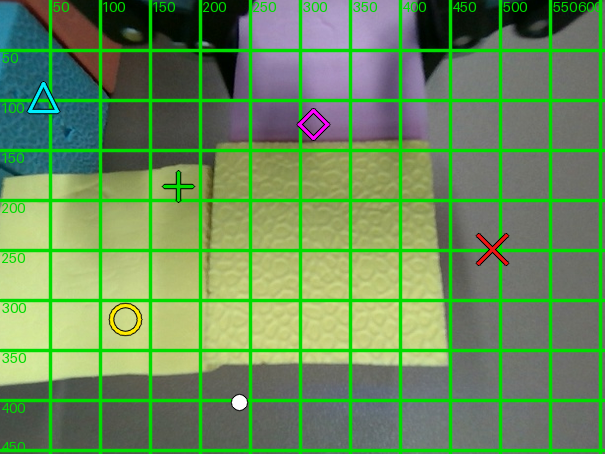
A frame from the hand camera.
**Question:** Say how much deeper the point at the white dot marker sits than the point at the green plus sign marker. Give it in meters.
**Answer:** Close to 0.045 m.

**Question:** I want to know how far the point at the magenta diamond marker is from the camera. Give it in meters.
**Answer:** Around 0.112 m.

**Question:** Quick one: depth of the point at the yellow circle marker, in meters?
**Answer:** It's 0.097 m away.

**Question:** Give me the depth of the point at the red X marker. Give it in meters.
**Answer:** The depth is 0.161 m.

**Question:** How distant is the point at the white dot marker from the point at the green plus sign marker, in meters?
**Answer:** approx 0.093 m

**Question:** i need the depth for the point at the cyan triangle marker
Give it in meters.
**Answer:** Estimated at 0.137 m.

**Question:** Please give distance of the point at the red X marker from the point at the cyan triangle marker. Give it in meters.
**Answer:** Straight line: 0.186 m.

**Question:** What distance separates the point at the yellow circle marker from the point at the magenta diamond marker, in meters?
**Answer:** It's about 0.075 m.

